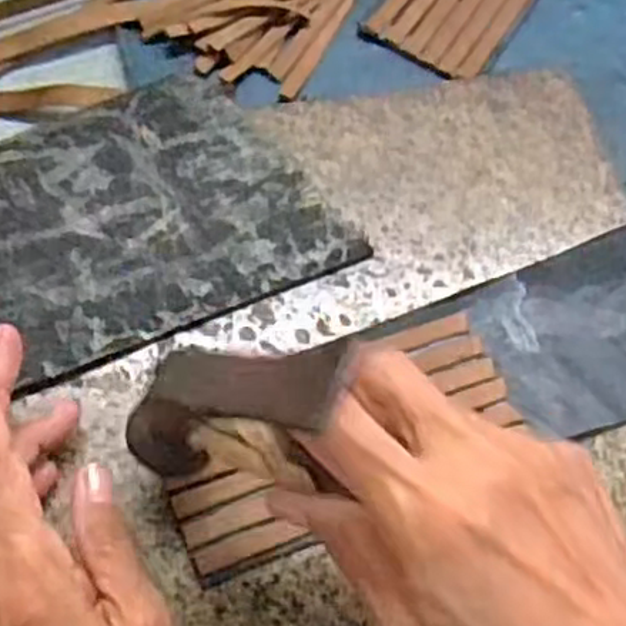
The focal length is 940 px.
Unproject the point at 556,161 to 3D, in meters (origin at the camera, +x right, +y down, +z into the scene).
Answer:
(0.113, -0.070, 0.436)

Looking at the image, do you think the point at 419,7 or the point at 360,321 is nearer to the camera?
the point at 360,321

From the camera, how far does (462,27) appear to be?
0.497 meters

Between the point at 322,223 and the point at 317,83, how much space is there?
10.6cm

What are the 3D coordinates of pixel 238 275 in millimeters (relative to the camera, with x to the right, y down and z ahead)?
(-31, -16, 395)

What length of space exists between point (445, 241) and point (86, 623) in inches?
8.77

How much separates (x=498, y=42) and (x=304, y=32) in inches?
4.05

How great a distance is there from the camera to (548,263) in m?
0.411

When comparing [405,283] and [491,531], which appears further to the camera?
[405,283]

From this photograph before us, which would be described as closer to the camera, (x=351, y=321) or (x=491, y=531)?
(x=491, y=531)

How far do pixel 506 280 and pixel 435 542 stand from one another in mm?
181

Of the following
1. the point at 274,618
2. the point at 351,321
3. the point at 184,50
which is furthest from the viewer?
the point at 184,50

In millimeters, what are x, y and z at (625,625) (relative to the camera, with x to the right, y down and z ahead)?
(84, 84, 257)

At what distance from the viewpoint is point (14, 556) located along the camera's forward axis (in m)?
0.275

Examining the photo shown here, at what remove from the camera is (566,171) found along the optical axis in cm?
43.3

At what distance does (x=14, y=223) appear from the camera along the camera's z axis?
39.7 cm

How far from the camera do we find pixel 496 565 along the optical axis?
0.811 feet

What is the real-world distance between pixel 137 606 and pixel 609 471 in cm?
19.0

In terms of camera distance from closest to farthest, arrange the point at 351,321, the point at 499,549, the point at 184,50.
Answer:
the point at 499,549 → the point at 351,321 → the point at 184,50

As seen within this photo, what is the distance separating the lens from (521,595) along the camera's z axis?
0.813ft

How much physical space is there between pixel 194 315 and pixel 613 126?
24.6 centimetres

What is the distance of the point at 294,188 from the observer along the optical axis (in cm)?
41.7

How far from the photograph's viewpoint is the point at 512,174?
0.431 m
